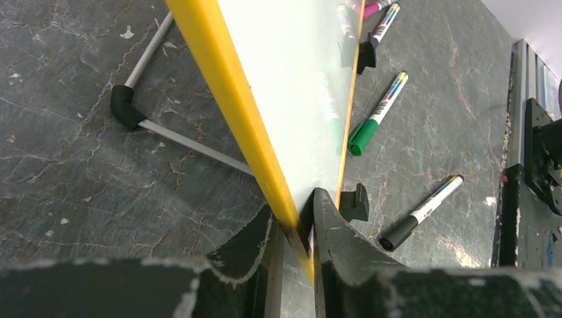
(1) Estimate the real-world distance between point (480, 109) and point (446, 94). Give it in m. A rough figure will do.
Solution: 0.07 m
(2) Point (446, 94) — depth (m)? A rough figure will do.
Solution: 0.40 m
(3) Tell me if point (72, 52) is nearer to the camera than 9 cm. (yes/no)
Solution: no
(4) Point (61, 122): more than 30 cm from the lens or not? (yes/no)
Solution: no
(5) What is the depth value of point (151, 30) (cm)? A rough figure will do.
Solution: 23 cm
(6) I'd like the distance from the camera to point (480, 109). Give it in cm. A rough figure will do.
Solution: 44 cm
